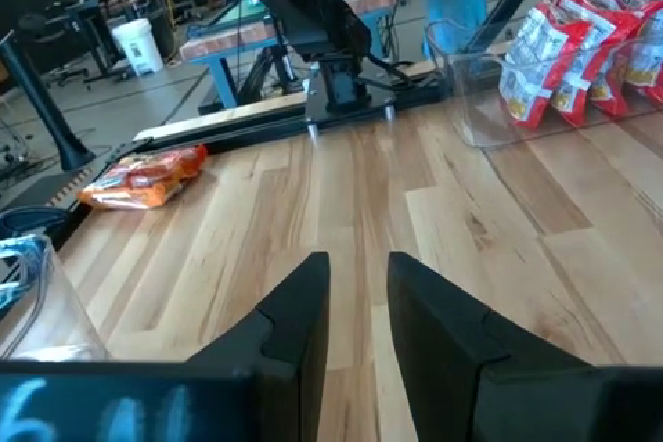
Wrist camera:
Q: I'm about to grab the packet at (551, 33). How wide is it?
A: The packet at (551, 33): about 0.111 meters.
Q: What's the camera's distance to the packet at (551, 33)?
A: It's about 0.430 meters away.
